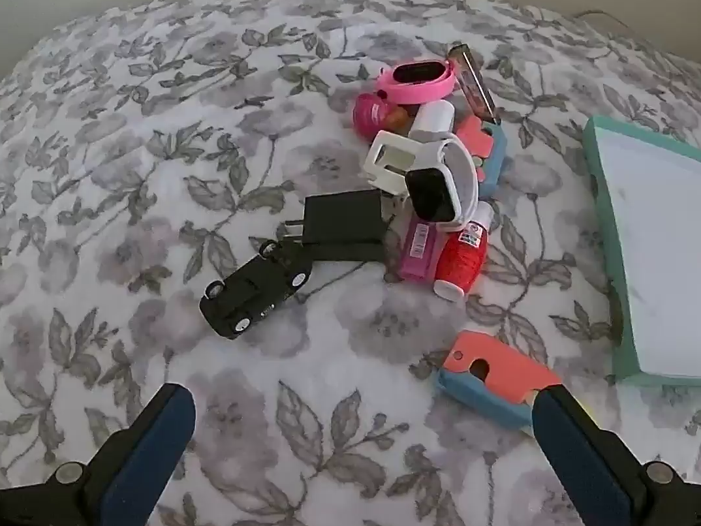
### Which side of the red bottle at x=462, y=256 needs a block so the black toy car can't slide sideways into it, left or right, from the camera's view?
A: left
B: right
A

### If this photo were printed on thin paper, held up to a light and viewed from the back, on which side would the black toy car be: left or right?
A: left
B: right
B

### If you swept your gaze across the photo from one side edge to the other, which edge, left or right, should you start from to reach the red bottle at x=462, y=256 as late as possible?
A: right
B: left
B

